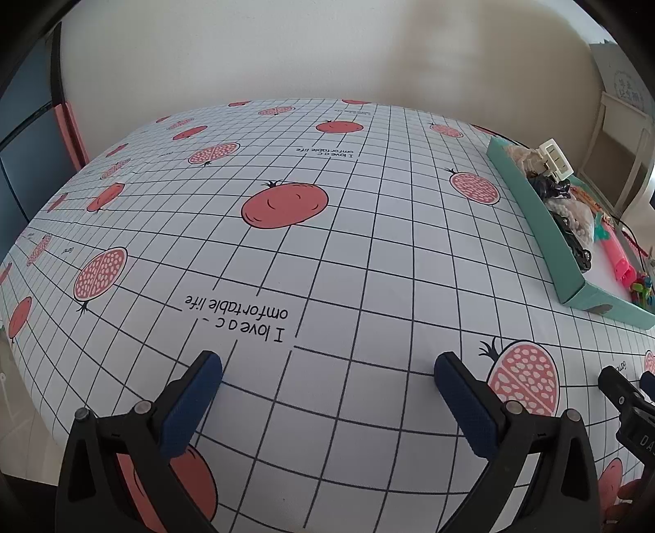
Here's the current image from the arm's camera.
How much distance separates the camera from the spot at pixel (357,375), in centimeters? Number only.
11.3
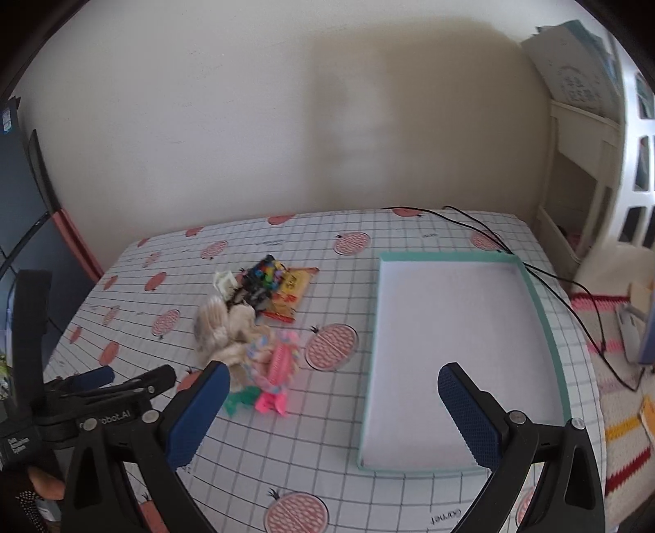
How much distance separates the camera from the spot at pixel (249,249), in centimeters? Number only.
51.1
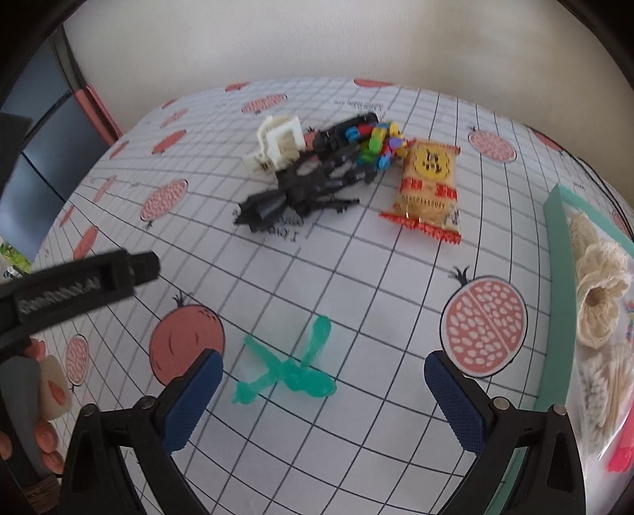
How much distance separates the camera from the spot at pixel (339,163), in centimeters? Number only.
16.7
